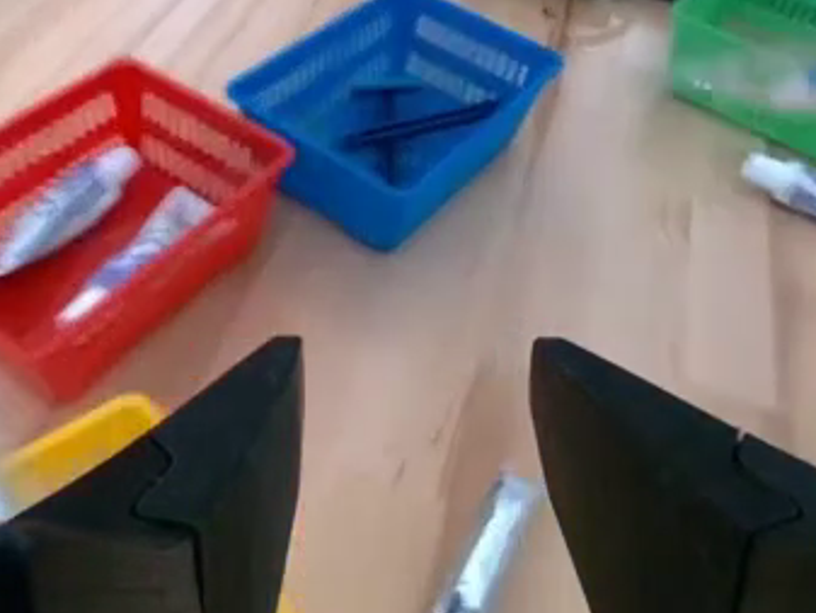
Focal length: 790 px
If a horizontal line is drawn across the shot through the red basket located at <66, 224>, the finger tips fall below it.
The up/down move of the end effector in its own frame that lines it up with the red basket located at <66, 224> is 5.8cm down.
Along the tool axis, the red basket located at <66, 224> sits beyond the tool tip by 23.9cm.
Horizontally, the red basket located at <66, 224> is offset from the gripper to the left.
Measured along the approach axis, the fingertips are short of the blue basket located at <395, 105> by 35.7cm.
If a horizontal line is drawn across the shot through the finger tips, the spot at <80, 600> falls below it.
